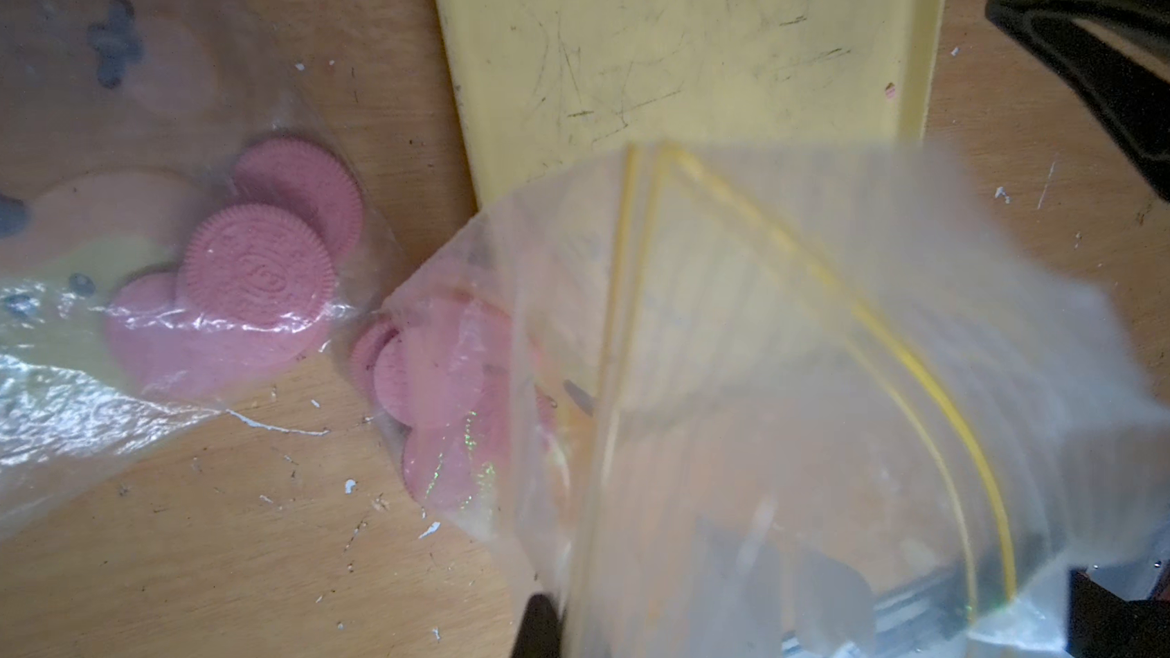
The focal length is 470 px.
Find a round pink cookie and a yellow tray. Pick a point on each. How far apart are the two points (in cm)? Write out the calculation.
Round pink cookie: at (288, 172), depth ≈ 16.4 cm
Yellow tray: at (615, 37), depth ≈ 18.2 cm
Gap across the image ≈ 13.1 cm
Depth gap = 18.2 - 16.4 = 1.8 cm
Distance = sqrt(gap across the image^2 + depth gap^2) = sqrt(13.1^2 + 1.8^2) = 13.2 cm
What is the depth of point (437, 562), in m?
0.242
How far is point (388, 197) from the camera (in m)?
0.177
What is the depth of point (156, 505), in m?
0.188
